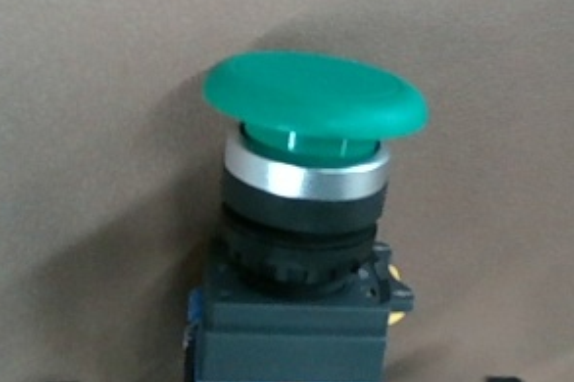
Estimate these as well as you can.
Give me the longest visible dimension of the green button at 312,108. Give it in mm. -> 37 mm.
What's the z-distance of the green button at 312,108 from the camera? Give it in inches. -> 4.9 in.
